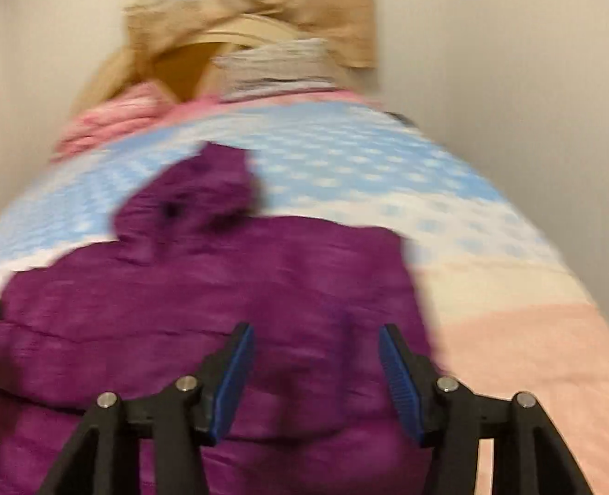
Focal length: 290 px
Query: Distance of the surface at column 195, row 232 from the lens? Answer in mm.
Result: 313mm.
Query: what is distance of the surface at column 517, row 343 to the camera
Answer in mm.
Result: 159mm.
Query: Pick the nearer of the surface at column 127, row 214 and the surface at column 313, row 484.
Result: The surface at column 313, row 484.
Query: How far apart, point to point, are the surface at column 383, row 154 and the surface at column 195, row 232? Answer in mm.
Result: 336mm.
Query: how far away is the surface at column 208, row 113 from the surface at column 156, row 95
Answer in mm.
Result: 597mm.
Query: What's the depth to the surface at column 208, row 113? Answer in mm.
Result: 930mm.
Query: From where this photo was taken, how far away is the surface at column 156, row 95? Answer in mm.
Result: 1199mm.
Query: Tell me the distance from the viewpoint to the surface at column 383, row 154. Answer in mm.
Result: 461mm.
